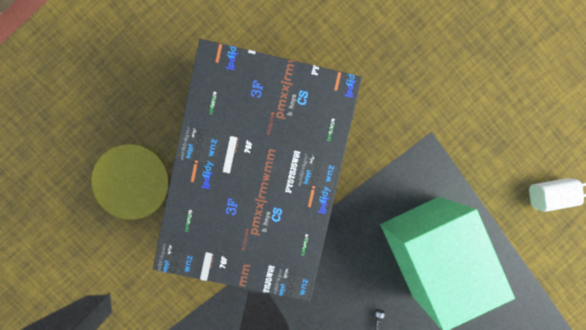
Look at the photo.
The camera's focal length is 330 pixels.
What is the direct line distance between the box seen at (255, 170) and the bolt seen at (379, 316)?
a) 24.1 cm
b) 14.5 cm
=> a
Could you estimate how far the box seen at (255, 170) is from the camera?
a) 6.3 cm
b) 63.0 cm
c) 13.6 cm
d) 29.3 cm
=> d
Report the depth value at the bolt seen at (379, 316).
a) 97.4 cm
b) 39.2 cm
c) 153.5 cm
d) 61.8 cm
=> b
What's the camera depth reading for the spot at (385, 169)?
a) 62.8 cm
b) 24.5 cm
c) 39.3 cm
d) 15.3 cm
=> c
